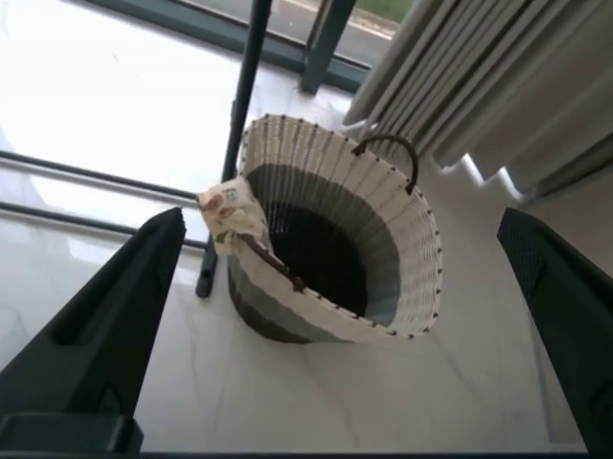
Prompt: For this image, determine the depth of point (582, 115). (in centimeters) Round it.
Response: approx. 132 centimeters

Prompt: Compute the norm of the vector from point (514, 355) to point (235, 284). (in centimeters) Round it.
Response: approx. 96 centimeters

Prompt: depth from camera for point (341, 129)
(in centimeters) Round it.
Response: approx. 150 centimeters

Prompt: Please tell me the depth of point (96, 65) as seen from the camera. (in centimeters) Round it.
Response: approx. 131 centimeters

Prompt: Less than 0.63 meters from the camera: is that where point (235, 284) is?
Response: no

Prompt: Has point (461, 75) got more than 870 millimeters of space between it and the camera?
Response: yes

